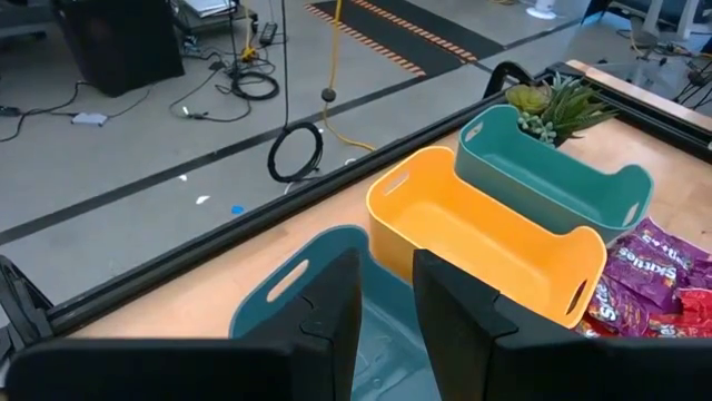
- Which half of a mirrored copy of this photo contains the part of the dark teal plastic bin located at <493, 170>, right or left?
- Left.
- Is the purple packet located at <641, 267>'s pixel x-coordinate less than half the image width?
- No.
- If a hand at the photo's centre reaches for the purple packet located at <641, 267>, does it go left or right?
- Right.
